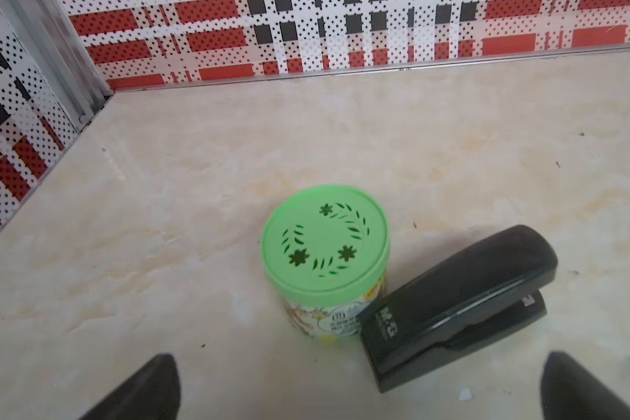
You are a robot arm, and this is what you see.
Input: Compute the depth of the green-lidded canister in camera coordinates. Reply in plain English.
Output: Looks like 191 millimetres.
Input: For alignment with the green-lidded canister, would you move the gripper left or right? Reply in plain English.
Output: Left, as far as I can tell.
